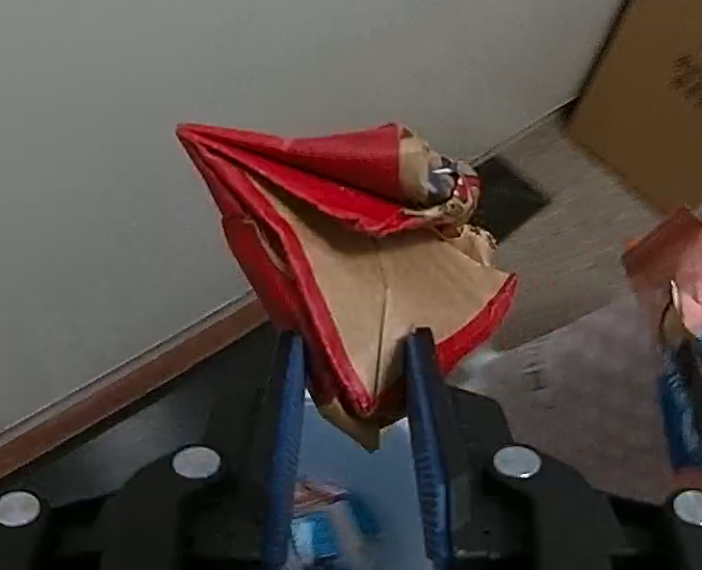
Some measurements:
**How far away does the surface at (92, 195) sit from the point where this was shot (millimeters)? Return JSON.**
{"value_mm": 482}

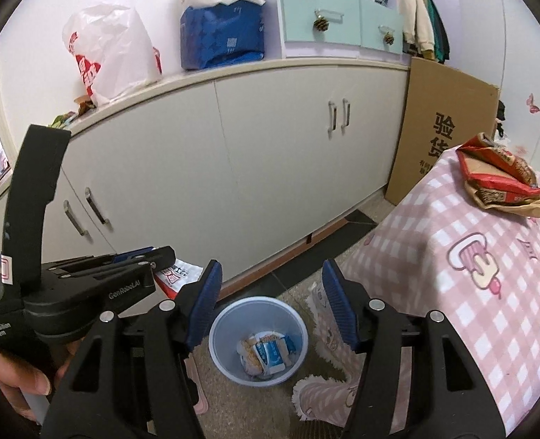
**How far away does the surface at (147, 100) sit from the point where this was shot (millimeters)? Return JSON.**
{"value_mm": 327}

